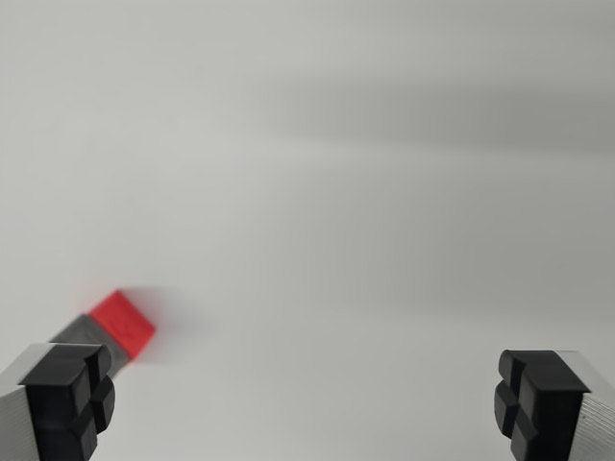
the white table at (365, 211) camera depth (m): 0.429
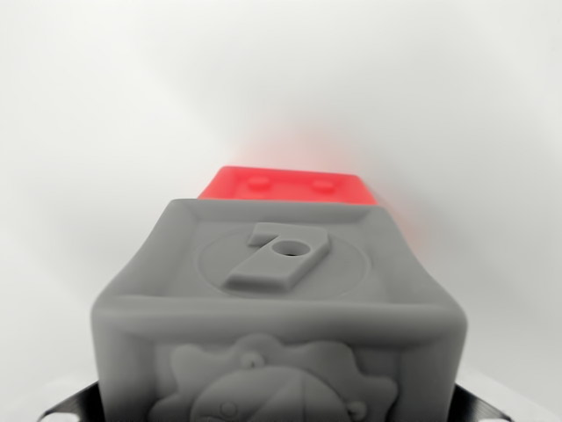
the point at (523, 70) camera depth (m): 0.161
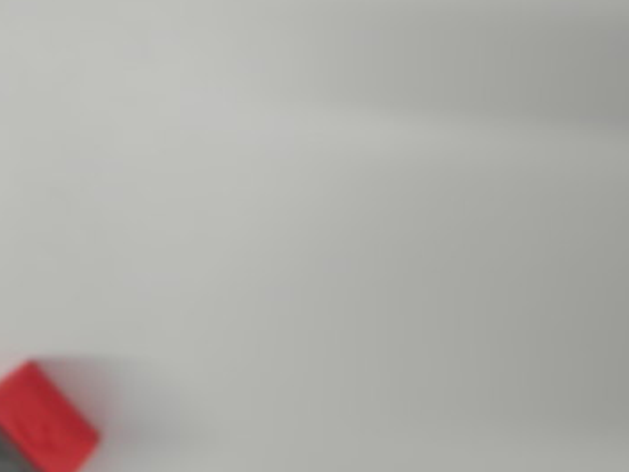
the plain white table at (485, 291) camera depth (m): 0.422
